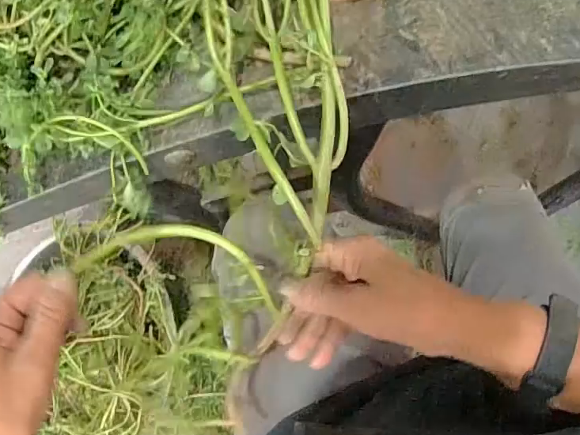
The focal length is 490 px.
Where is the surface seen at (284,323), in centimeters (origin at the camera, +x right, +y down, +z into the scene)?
(-0.4, 7.5, 33.9)

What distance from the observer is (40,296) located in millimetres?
244

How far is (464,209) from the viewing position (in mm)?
531

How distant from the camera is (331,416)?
369mm

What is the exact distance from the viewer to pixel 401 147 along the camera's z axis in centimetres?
115.0

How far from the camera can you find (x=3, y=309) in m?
0.232

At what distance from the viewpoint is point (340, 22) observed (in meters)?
0.339

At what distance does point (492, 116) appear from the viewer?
1.082 metres

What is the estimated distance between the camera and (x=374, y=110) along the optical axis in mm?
331

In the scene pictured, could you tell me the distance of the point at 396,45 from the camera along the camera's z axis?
0.322 meters

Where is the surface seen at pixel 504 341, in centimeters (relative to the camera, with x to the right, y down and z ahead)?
(13.0, 7.1, 26.7)

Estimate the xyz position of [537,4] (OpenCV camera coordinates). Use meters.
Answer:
(0.183, -0.167, 0.308)

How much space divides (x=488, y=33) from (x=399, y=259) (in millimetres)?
175
